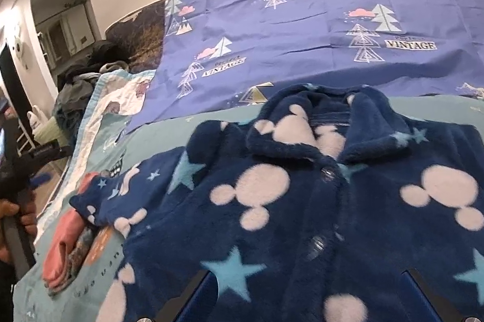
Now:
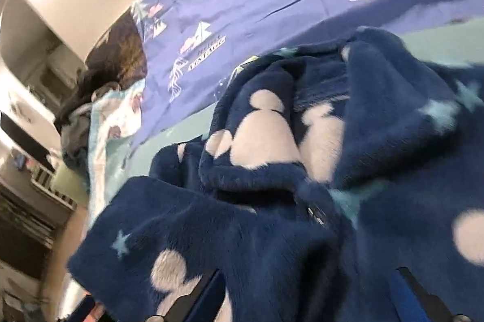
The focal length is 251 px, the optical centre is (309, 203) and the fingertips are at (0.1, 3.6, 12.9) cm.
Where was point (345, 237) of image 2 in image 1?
[343, 186]
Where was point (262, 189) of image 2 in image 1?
[294, 156]
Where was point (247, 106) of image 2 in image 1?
[287, 110]
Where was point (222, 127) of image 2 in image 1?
[266, 118]
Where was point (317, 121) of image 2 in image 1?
[326, 133]
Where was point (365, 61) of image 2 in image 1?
[363, 106]
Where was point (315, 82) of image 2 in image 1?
[326, 112]
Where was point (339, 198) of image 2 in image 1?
[341, 167]
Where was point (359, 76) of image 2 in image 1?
[358, 113]
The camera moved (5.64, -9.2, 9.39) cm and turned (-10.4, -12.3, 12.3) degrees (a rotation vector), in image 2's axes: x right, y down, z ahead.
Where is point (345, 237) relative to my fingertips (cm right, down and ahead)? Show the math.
Same point in image 1: (343, 186)
Lens distortion: small
Corrected for the turn = (343, 186) rotated by (10.4, 12.3, -12.3) degrees = (392, 123)
Disparity in y = 123 − 237 = -114 px
Pixels from centre = 123 − 203 = -80 px
Depth = (focal length × move down − pixels from centre × move ahead) ÷ disparity = (251 × (-9.2) − (-80) × 9.39) ÷ (-114) = (-2309.2 − (-751.2)) ÷ (-114) = -1558 ÷ (-114) = 13.7 cm
Right of the camera = (x − centre x) × depth ÷ focal length = (345 − 309) × 13.7 ÷ 251 = 2.0 cm
Down from the camera = (y − centre y) × depth ÷ focal length = (237 − 203) × 13.7 ÷ 251 = 1.9 cm
From the fingertips = (right, down, depth) − fingertips = (2.0, 1.9, 13.7) − (0.1, 3.6, 12.9) = (1.9, -1.7, 0.8) cm
If I closed now, would that point be between the fingertips? maybe
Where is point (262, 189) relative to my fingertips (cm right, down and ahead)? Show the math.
Same point in image 1: (294, 156)
Lens distortion: small
Corrected for the turn = (294, 156) rotated by (10.4, 12.3, -12.3) degrees = (333, 105)
Disparity in y = 105 − 189 = -84 px
Pixels from centre = 105 − 203 = -98 px
Depth = (focal length × move down − pixels from centre × move ahead) ÷ disparity = (251 × (-9.2) − (-98) × 9.39) ÷ (-84) = (-2309.2 − (-920.22)) ÷ (-84) = -1388.98 ÷ (-84) = 16.5 cm
Right of the camera = (x − centre x) × depth ÷ focal length = (262 − 309) × 16.5 ÷ 251 = -3.1 cm
Down from the camera = (y − centre y) × depth ÷ focal length = (189 − 203) × 16.5 ÷ 251 = -0.9 cm
From the fingertips = (right, down, depth) − fingertips = (-3.1, -0.9, 16.5) − (0.1, 3.6, 12.9) = (-3.2, -4.5, 3.6) cm
If I closed now, would that point be between the fingertips? no
